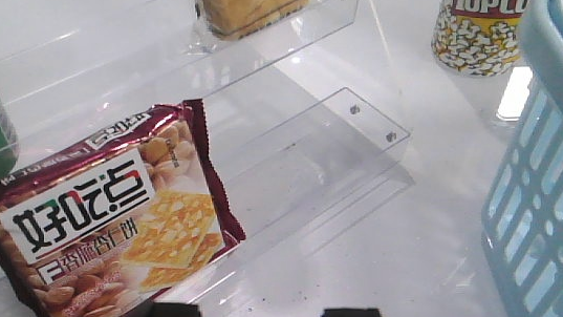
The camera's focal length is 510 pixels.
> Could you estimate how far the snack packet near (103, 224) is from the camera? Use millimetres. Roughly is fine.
Looks like 293 mm.
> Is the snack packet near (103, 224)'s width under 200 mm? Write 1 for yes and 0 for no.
1
